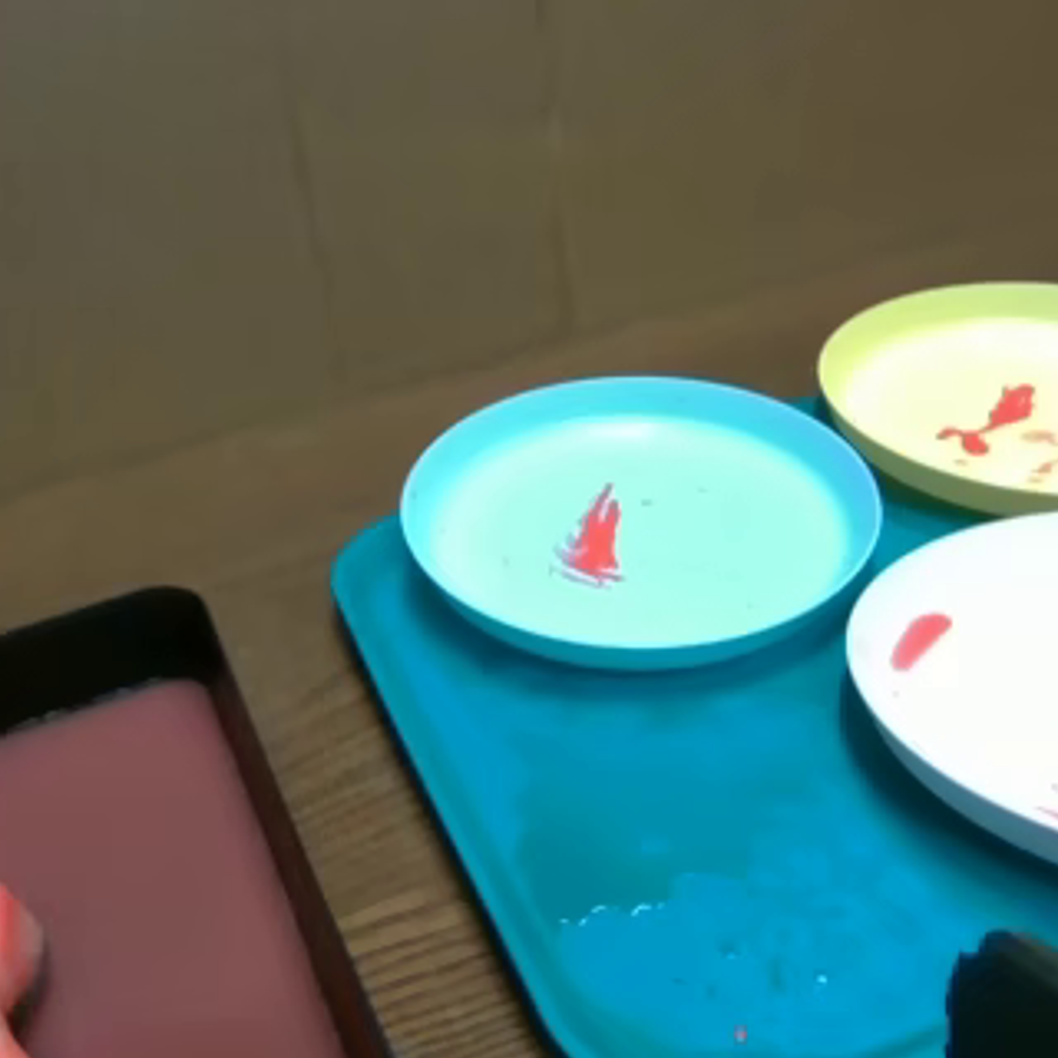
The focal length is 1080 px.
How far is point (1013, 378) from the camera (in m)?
0.493
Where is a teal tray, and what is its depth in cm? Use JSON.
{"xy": [742, 894], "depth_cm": 29.7}
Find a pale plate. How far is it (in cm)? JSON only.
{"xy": [639, 514], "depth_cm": 44.3}
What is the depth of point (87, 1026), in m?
0.290
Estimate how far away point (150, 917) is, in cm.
31.9
